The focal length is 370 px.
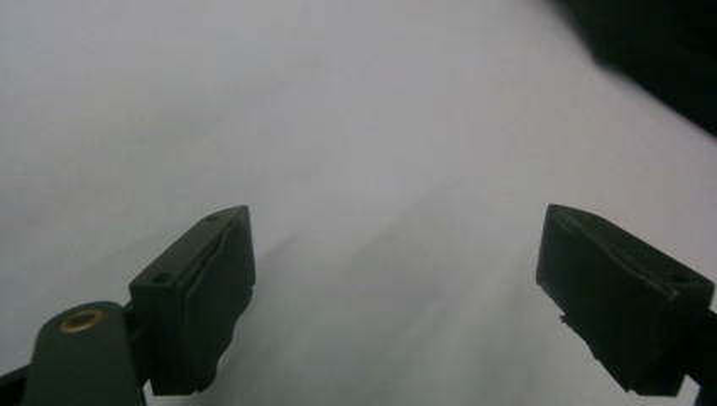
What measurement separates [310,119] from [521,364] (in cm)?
11.7

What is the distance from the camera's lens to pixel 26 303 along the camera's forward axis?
9.8 cm

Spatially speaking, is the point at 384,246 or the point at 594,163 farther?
the point at 594,163

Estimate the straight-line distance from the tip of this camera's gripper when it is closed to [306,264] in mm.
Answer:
30

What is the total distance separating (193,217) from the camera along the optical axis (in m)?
0.119

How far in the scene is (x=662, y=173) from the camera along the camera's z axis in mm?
178

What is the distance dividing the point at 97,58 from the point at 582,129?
0.710 ft

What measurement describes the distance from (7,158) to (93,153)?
23 millimetres

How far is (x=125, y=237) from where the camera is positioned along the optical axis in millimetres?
112

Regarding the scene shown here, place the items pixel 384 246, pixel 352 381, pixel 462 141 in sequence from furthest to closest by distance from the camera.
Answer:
pixel 462 141 → pixel 384 246 → pixel 352 381

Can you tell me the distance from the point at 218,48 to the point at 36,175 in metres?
0.082

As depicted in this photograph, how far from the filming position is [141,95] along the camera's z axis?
0.136 metres

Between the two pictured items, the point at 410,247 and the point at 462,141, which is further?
the point at 462,141

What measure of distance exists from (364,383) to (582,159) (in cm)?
14.1

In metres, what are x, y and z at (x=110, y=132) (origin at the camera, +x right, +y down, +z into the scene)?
(-0.086, -0.025, 0.127)

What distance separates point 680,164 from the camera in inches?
7.27

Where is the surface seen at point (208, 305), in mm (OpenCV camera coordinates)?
(-28, 19, 69)

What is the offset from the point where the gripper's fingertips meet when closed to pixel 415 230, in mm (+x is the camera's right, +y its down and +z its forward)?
(11, 3, 21)

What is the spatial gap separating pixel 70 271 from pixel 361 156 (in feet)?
0.329

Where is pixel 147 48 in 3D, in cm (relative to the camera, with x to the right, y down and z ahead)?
(-8.5, -6.3, 14.7)

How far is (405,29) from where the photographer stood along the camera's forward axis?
188 millimetres

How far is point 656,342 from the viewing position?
0.197ft

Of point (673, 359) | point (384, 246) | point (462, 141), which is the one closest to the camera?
point (673, 359)

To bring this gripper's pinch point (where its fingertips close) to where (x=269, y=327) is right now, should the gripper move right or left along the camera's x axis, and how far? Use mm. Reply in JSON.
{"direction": "left", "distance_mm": 36}

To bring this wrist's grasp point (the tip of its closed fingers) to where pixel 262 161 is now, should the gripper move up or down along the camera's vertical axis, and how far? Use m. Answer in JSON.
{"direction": "up", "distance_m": 0.023}

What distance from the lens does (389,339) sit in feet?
0.375

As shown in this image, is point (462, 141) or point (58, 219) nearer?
point (58, 219)
